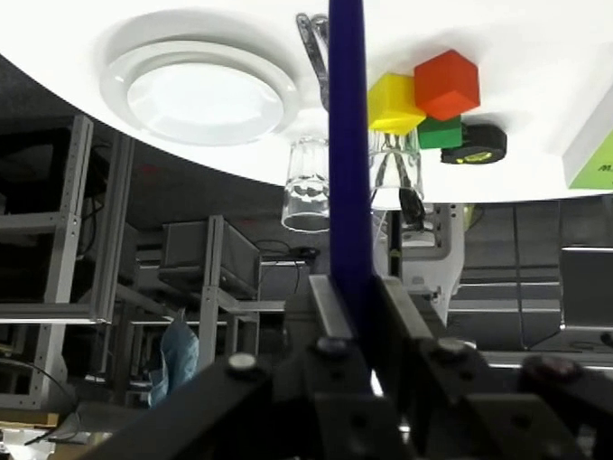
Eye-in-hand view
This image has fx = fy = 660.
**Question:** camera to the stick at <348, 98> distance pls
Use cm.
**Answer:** 17.7

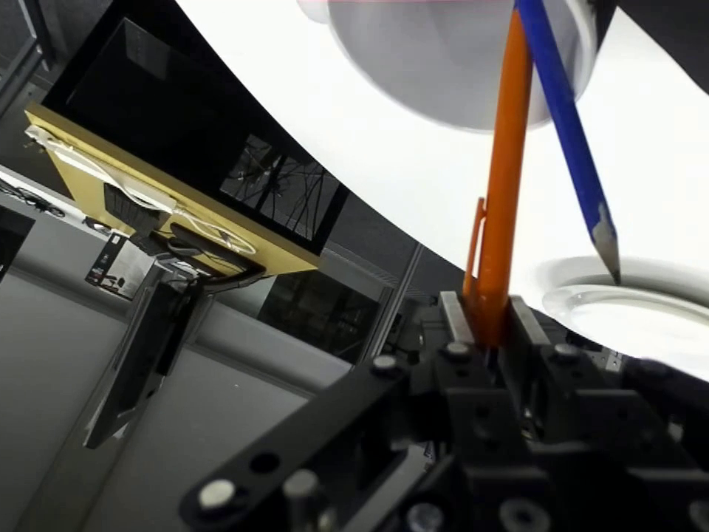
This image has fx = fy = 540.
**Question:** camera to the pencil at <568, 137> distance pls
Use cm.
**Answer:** 14.1

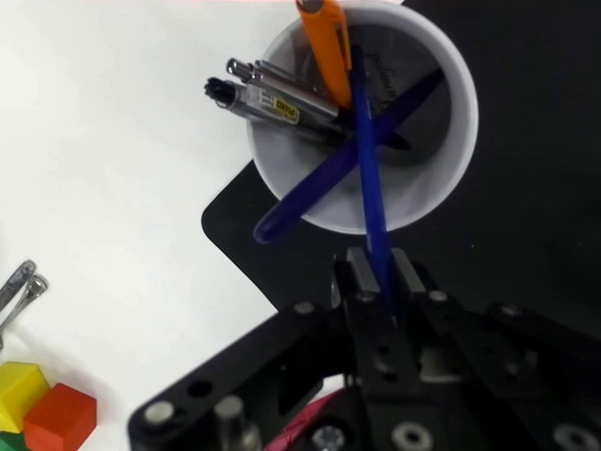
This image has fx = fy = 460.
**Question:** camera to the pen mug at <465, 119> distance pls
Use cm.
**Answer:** 16.2

